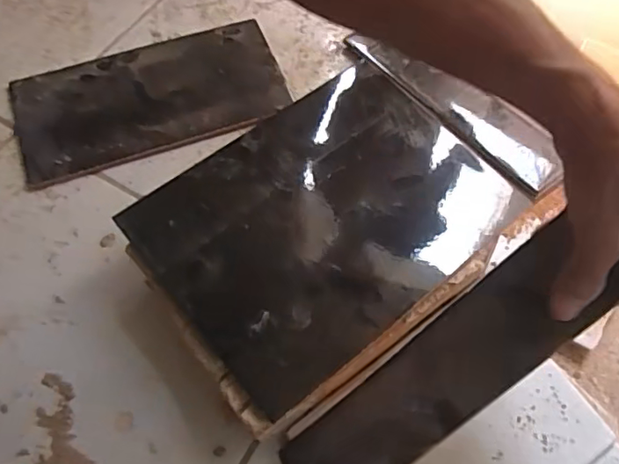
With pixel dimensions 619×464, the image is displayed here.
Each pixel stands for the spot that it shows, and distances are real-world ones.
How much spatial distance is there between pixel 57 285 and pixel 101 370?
0.098 metres

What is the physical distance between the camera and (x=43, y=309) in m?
0.535

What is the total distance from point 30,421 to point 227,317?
209mm

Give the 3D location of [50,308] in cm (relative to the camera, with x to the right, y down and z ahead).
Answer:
(-24.6, 7.2, 53.5)

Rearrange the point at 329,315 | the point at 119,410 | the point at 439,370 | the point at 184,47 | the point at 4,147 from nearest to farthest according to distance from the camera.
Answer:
the point at 439,370
the point at 329,315
the point at 119,410
the point at 4,147
the point at 184,47

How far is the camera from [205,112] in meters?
0.633

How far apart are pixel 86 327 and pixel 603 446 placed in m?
0.468

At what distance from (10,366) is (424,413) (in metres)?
0.371

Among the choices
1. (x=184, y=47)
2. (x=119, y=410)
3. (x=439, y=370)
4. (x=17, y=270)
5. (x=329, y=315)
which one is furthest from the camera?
(x=184, y=47)

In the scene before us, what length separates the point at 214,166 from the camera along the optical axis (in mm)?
511

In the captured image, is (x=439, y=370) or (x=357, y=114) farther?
(x=357, y=114)

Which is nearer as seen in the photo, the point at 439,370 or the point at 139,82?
the point at 439,370

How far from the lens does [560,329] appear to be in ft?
1.173

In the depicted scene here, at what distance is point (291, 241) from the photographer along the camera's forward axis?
481mm

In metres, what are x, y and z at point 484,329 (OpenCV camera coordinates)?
(0.123, 0.068, 0.385)

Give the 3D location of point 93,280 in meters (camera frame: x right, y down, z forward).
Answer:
(-0.211, 0.048, 0.549)

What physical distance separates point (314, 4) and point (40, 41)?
520mm

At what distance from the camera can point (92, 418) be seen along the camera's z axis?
0.491 m

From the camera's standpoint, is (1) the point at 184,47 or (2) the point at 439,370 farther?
(1) the point at 184,47

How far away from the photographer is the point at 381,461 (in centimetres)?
40.0

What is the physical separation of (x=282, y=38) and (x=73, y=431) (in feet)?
1.631

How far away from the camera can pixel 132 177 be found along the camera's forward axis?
1.970 ft

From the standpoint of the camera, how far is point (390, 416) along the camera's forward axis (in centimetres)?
40.5
